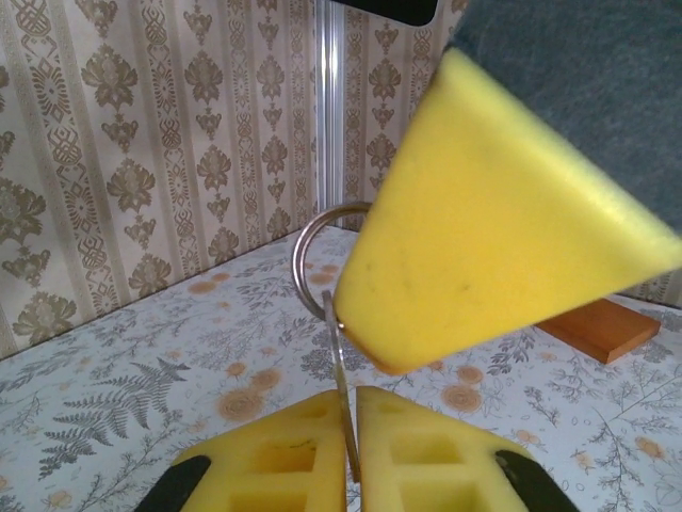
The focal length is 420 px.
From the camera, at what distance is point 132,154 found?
0.55 m

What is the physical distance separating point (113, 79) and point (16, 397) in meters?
0.38

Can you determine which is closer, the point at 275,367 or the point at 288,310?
the point at 275,367

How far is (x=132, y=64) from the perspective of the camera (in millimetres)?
525

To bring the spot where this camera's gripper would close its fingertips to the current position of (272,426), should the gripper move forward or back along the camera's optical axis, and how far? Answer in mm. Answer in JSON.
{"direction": "back", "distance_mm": 20}

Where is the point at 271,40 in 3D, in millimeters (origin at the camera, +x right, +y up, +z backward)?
(-125, 369, -704)

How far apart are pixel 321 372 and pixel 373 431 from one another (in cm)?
39.4

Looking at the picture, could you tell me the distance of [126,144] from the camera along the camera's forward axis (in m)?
0.54

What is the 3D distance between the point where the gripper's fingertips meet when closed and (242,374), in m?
0.38

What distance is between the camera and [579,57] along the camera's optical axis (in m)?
0.04

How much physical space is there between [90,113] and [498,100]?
0.58 metres

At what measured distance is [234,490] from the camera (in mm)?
58

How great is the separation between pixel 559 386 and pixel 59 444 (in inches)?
19.03

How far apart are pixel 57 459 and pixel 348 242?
0.56 meters

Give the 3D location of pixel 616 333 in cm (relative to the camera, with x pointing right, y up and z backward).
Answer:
(32.6, -9.2, -49.4)

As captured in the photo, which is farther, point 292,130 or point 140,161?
point 292,130

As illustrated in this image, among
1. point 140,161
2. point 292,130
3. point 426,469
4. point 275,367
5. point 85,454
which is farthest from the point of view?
point 292,130

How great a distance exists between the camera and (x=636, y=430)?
38.0 centimetres

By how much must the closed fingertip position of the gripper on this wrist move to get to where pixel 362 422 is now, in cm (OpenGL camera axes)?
(0.1, 0.5, 2.0)

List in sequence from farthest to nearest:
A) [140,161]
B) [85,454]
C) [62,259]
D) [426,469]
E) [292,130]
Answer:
[292,130]
[140,161]
[62,259]
[85,454]
[426,469]

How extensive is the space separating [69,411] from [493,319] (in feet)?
1.54

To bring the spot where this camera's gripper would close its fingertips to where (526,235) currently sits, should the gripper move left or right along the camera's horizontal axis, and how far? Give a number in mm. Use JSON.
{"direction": "right", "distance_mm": 18}

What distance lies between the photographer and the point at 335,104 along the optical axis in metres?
0.84

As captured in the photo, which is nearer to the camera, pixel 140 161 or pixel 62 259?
pixel 62 259

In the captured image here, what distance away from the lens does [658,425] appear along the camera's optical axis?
387 millimetres

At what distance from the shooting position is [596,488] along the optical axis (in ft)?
1.07

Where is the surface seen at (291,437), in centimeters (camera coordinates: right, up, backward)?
(-0.9, -3.1, -7.2)
